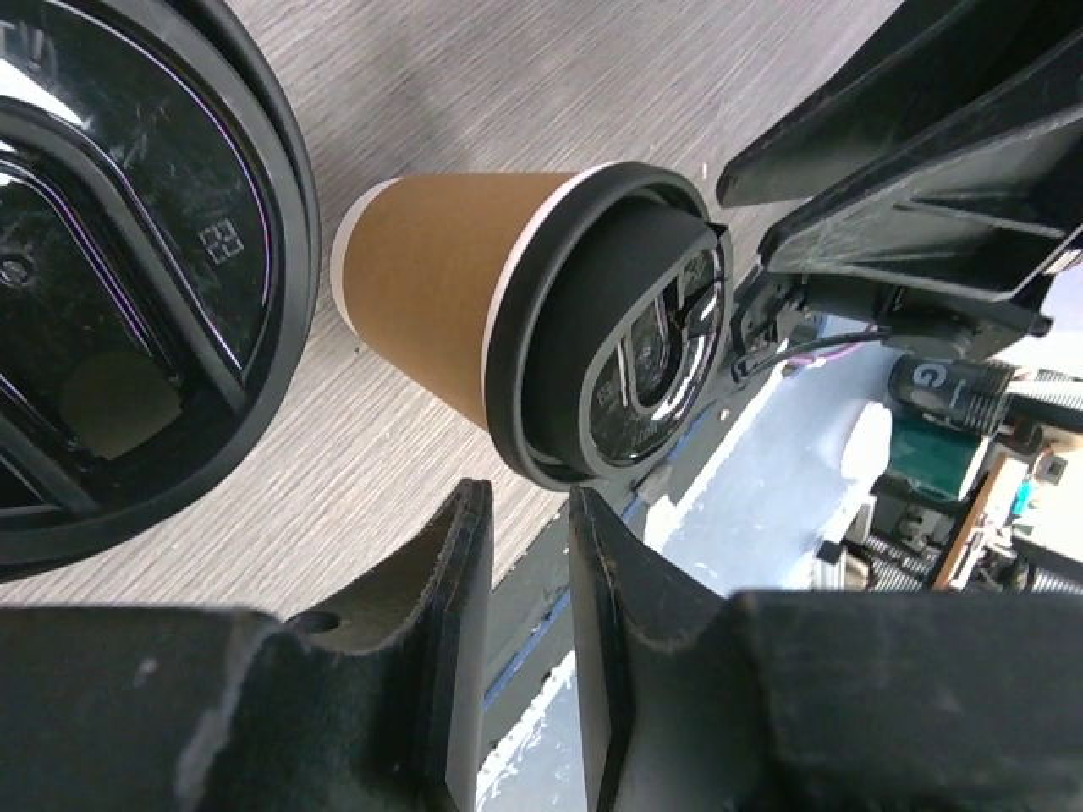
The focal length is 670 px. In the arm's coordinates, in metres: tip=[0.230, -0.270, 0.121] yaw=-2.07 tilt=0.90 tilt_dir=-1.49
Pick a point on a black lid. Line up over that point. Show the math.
Black lid: at (618, 322)
Where the gripper would land: (289, 368)
Gap right in the picture ≈ 0.022 m
Gap up in the picture ≈ 0.036 m
Picture right, in the arm's axes = (cos(yaw), sin(yaw)) = (cos(-2.07), sin(-2.07)) = (-0.479, -0.878)
Picture up, in the arm's axes = (-sin(yaw), cos(yaw)) = (0.878, -0.479)
Move = gap right × picture right + gap up × picture up = 0.022 × (-0.479, -0.878) + 0.036 × (0.878, -0.479) = (0.021, -0.037) m
New position = tip + move = (0.230, -0.270) + (0.021, -0.037) = (0.251, -0.307) m
Distance to move = √(0.021² + (-0.037)²) = 0.043 m
Lined up already (within 0.02 m)? 0.043 ≥ 0.02, so no
